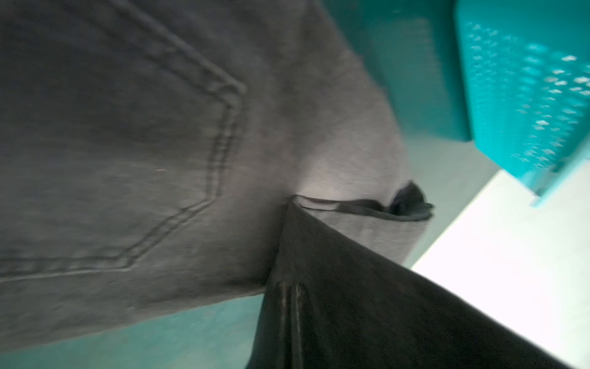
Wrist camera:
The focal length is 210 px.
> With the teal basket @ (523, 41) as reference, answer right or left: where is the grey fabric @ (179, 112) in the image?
Left.
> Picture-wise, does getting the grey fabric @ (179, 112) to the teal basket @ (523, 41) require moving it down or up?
Up.
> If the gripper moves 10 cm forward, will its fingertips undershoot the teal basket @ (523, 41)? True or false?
False.
